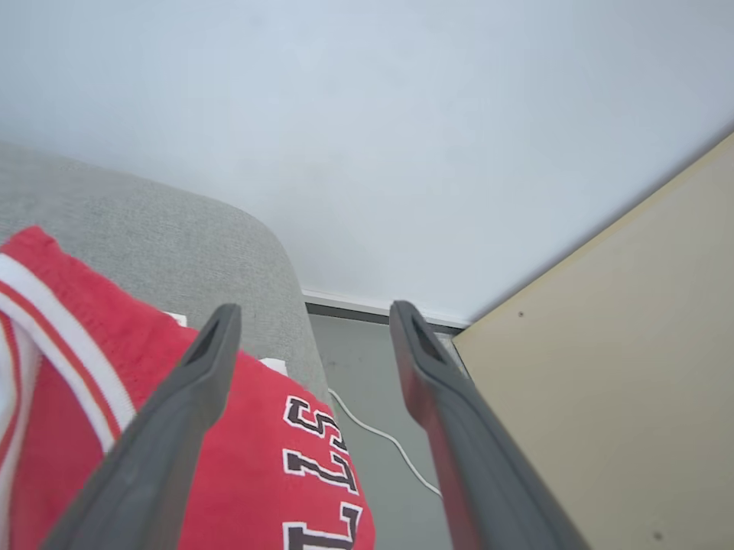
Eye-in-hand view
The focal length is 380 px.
camera depth of point (481, 196)	71 centimetres
distance point (611, 112) to point (355, 30)	46 centimetres
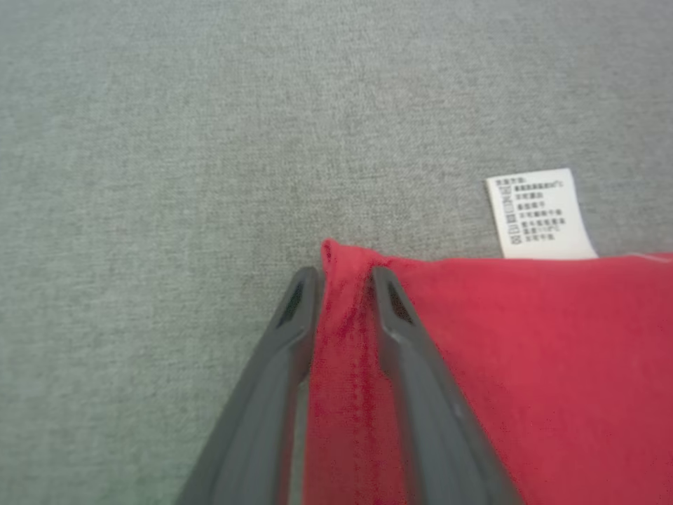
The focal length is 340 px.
camera depth of point (623, 374)	9 centimetres
distance point (533, 320) to point (655, 81)	11 centimetres
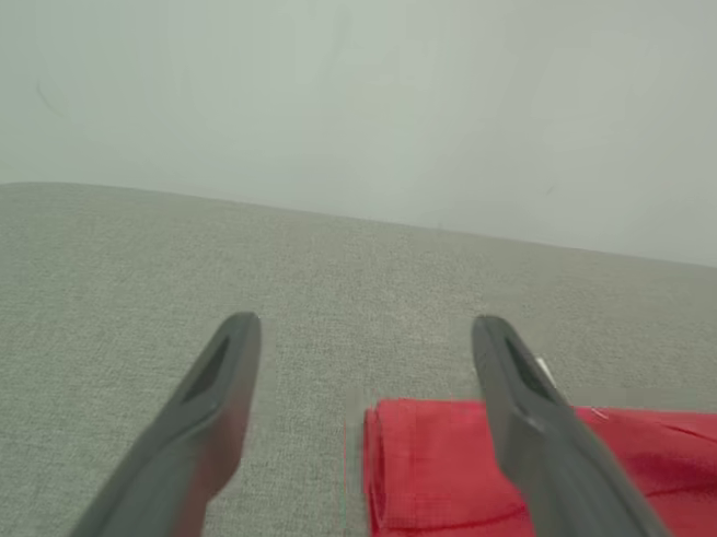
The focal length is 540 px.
camera depth of point (372, 167)	62 centimetres
distance point (298, 206) to point (129, 510)	59 centimetres
